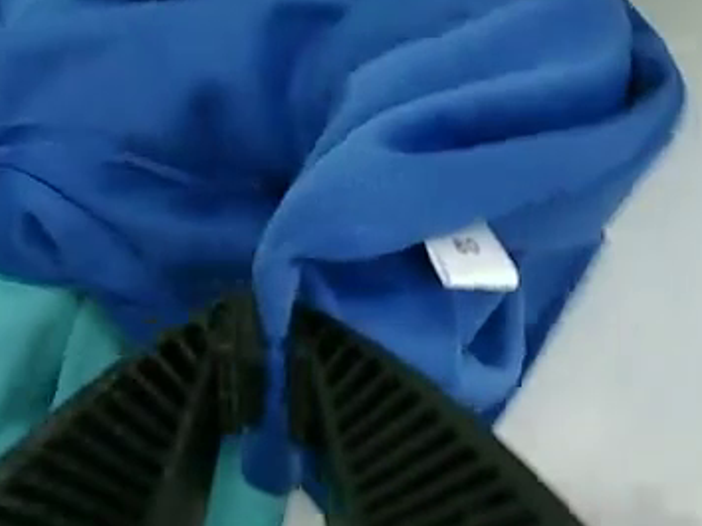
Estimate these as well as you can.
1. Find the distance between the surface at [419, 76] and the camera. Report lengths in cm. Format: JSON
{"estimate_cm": 14.8}
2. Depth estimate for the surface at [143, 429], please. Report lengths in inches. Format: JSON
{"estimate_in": 4.1}
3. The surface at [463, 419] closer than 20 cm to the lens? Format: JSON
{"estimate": true}
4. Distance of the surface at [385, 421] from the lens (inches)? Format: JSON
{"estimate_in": 4.1}
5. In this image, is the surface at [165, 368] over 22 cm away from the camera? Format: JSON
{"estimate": false}
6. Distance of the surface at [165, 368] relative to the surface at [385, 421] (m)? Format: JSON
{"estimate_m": 0.029}
